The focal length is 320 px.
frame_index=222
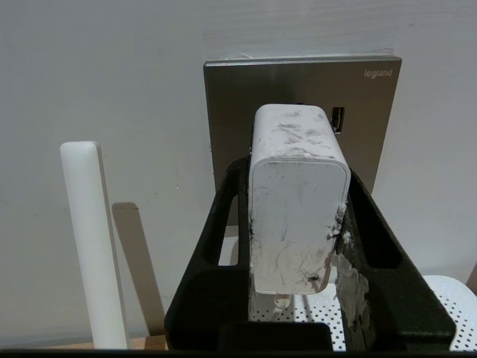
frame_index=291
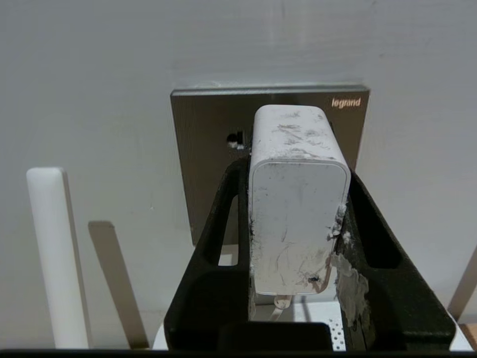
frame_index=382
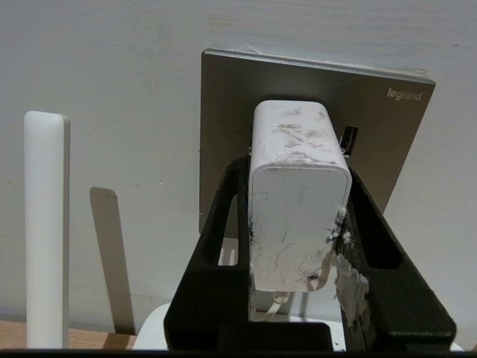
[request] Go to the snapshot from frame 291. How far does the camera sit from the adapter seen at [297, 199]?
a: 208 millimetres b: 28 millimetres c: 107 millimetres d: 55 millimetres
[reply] c
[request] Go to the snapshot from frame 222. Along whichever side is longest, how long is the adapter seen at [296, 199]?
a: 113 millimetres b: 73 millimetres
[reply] b
